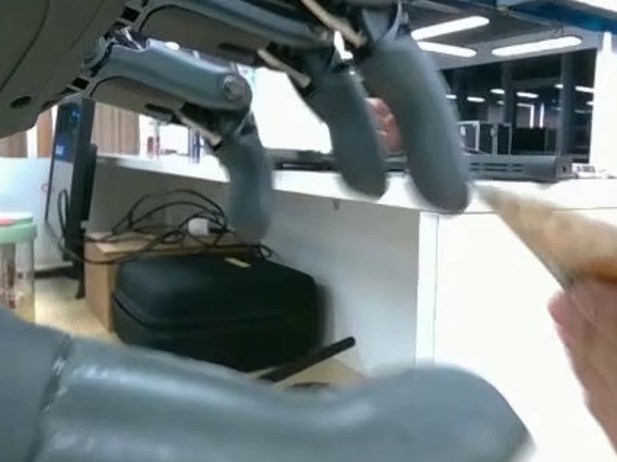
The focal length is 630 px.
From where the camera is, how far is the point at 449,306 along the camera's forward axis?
0.312 m

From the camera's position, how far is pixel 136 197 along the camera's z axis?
107.4cm

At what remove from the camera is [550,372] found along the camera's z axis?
34.7 cm

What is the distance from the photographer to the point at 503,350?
33.1 cm

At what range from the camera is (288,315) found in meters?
0.753

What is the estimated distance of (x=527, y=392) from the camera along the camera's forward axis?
0.342 m

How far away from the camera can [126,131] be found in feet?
3.534

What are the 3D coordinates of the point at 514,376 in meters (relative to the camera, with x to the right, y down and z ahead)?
(0.114, 0.081, 0.337)

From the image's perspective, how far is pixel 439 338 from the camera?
31.2cm

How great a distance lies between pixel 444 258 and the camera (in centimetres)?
30.9
